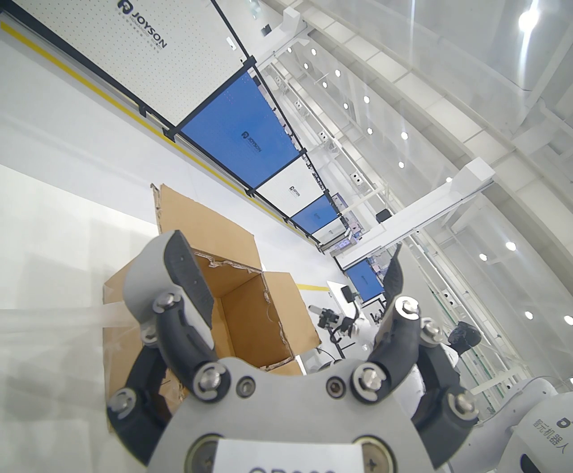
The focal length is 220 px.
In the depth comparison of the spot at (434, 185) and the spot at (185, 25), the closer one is the spot at (185, 25).
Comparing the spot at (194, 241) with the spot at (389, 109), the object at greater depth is the spot at (389, 109).
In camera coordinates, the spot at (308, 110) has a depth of 27.3 ft.
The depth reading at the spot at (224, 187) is 8.9 ft.
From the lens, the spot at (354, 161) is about 28.2 ft away.
